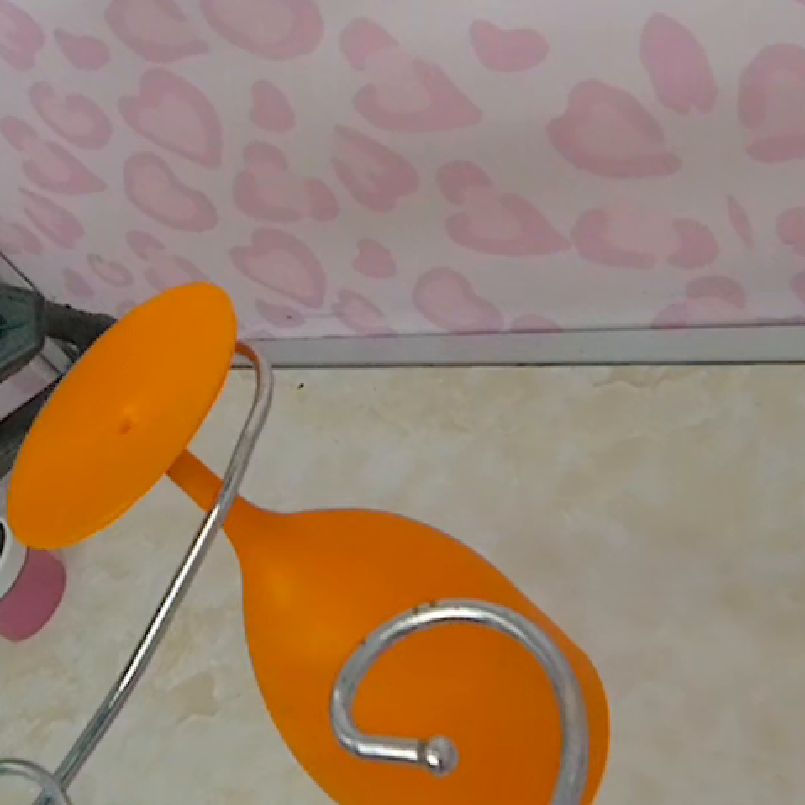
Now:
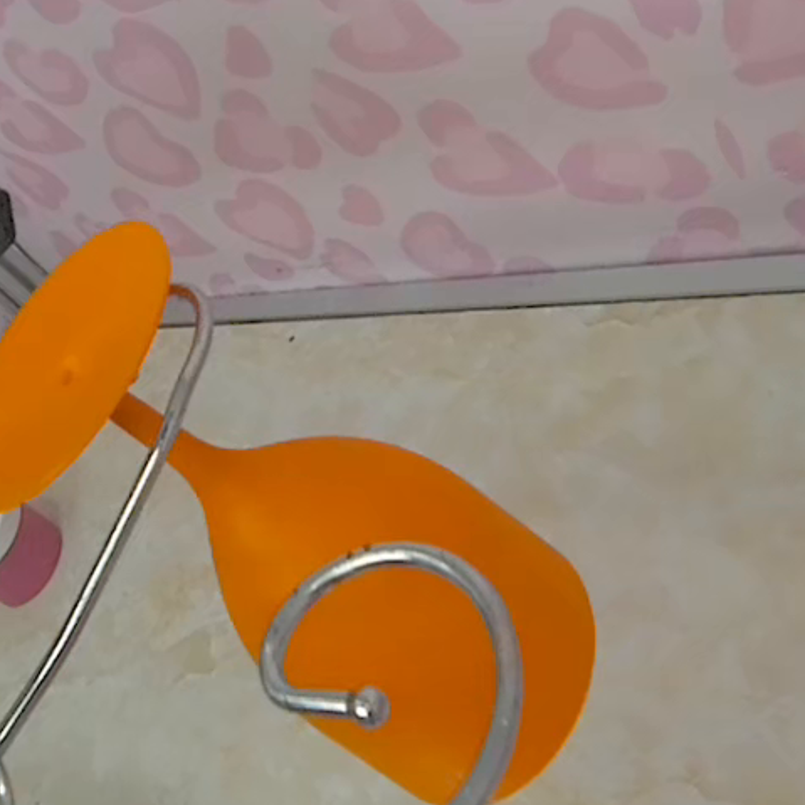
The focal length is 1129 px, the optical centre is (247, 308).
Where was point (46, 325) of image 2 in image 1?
[104, 380]
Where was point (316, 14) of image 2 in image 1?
[342, 74]
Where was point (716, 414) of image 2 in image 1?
[721, 478]
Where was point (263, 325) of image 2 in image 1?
[272, 370]
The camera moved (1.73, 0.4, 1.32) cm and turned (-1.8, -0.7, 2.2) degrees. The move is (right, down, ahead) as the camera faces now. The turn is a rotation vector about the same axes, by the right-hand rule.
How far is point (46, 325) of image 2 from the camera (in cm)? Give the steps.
In image 1: (104, 380)
Lens distortion: small
Corrected for the turn = (104, 380) rotated by (1.8, 0.7, -2.2) degrees = (120, 350)
Disparity in x = 120 - 46 = 74 px
Pixels from centre = 120 - 247 = -127 px
Depth = (focal length · move right - pixels from centre · move ahead) / disparity = (1129 · 1.73 - (-127) · 1.32) / 74 = (1953.17 - (-167.64)) / 74 = 2120.81 / 74 = 28.7 cm
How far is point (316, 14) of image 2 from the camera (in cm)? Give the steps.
In image 1: (342, 74)
Lens distortion: small, but non-square pixels can throw off triangulation
Estimated depth ≈ 58.6 cm
